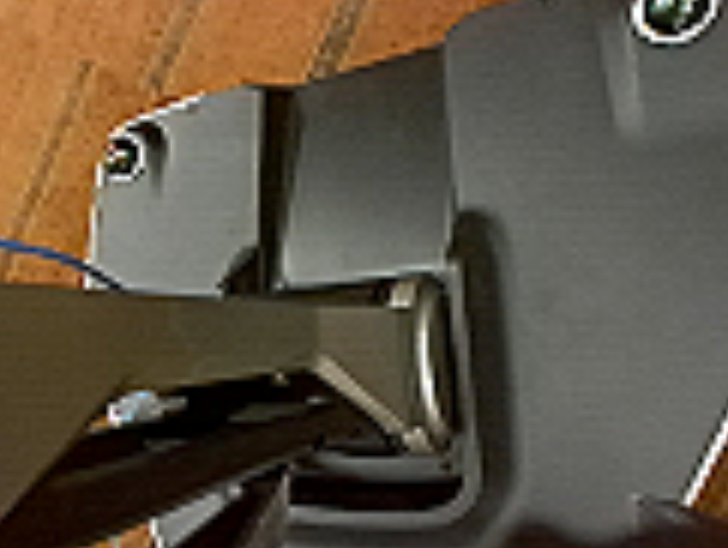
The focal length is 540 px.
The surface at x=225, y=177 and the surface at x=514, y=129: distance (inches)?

11.2 in

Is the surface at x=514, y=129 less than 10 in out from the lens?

no

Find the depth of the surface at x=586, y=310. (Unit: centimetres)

37.8 cm

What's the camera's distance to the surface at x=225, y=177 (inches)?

21.4 in

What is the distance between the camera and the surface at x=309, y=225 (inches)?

20.8 in

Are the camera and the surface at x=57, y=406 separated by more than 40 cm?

no

